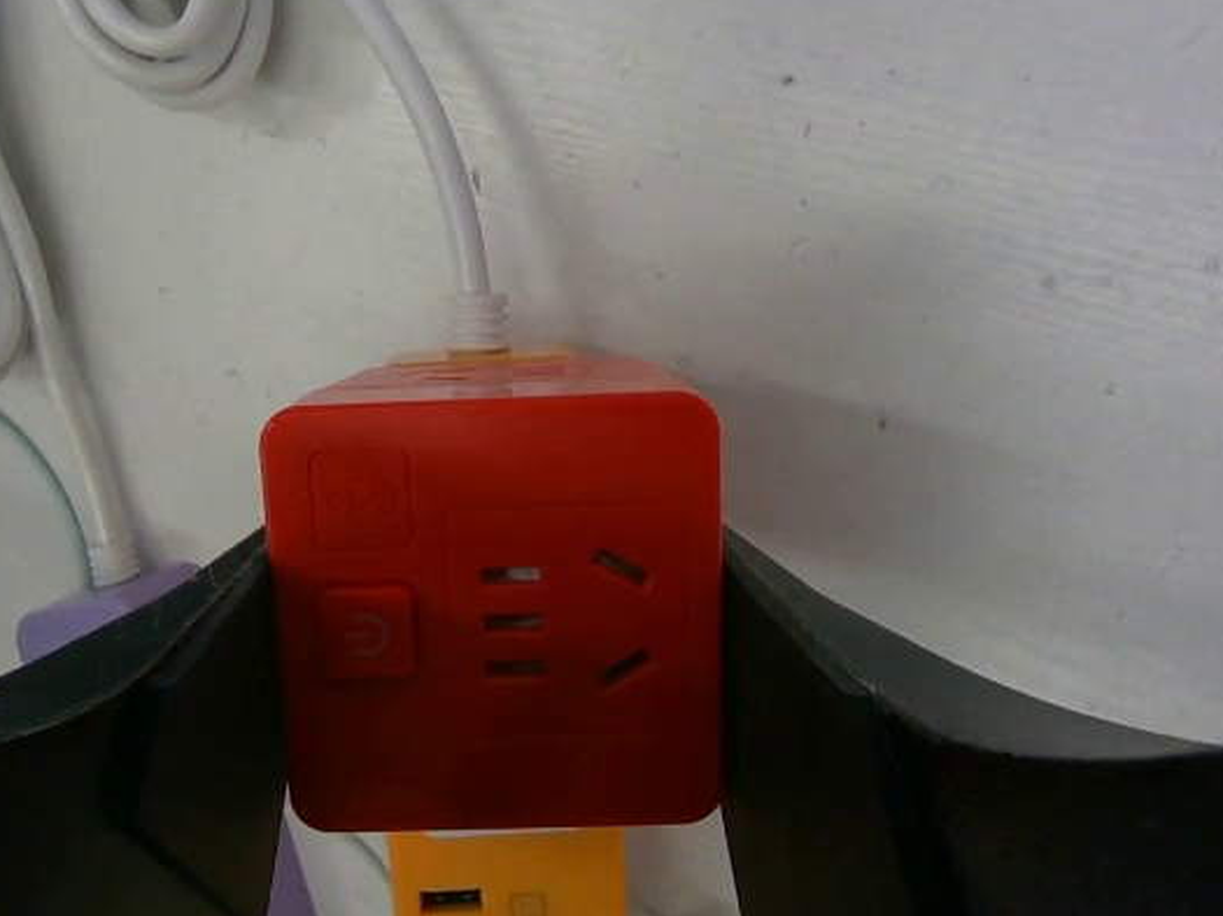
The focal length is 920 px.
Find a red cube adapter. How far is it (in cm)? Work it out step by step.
Pixel: (497, 527)
Edges: (277, 598), (719, 587)
Size in pixels = √((719 - 277)² + (598 - 587)²) = 442 px
Actual size ≈ 5.7 cm
Depth = focal length × actual size / size in pixels = 920 × 5.7 / 442 = 11.9 cm
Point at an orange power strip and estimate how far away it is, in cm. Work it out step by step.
Pixel: (522, 905)
Edges: (394, 903), (625, 903)
Size in pixels = 625 - 394 = 231 px
Actual size ≈ 4.8 cm
Depth = focal length × actual size / size in pixels = 920 × 4.8 / 231 = 19.1 cm
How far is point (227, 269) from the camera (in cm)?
25.0
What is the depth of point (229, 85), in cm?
22.0
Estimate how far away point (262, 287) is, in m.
0.247
